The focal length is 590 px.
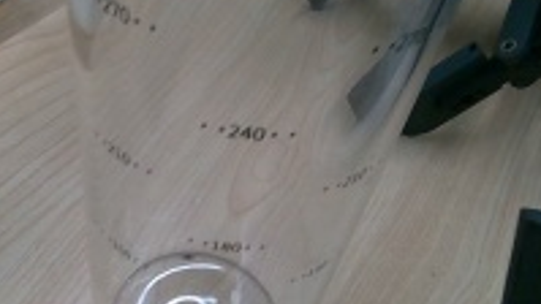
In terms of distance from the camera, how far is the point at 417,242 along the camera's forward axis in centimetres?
21.3

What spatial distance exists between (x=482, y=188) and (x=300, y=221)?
0.507ft

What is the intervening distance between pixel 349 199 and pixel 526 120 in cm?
19.4

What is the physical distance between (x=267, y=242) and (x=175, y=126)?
30mm

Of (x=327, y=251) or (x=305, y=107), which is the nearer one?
(x=305, y=107)

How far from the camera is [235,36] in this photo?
81 millimetres

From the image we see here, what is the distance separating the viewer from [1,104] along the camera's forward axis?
0.730 ft

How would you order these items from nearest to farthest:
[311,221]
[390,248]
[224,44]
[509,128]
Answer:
[224,44]
[311,221]
[390,248]
[509,128]

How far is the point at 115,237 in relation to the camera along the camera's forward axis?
111mm

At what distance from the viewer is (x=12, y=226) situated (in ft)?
0.60

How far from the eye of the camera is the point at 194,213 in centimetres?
10.1

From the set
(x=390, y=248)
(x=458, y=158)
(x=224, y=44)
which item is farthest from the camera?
(x=458, y=158)

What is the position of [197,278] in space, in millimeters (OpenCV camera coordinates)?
(-14, 25, 112)

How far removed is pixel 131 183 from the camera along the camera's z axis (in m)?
0.10

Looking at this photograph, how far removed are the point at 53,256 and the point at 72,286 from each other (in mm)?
13

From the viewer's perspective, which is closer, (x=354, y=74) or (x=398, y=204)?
(x=354, y=74)

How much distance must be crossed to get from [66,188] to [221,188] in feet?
0.40

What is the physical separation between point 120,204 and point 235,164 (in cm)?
2.5

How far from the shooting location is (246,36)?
0.08 meters

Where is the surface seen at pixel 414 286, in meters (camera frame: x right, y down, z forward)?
(0.046, 0.044, 0.200)

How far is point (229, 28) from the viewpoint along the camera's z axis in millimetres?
80

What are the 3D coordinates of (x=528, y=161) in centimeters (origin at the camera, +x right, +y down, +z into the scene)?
(10.1, 0.5, 25.9)

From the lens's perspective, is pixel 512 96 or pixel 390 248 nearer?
pixel 390 248
